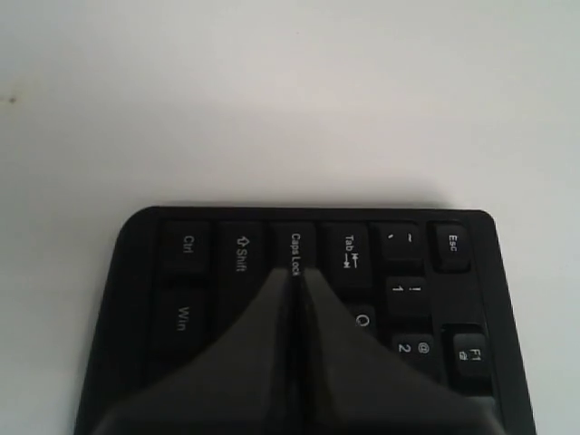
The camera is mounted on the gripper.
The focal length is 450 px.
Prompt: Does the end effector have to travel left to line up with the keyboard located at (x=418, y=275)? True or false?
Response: False.

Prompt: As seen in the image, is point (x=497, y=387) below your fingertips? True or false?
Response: True.

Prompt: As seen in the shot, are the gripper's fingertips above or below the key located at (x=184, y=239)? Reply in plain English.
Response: The gripper's fingertips appear below the key located at (x=184, y=239) in the shot.

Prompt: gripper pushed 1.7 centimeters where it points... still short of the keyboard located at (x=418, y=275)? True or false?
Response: True.

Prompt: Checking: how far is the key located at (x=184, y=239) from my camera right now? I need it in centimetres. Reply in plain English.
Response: The range from the camera to the key located at (x=184, y=239) is 15.4 centimeters.

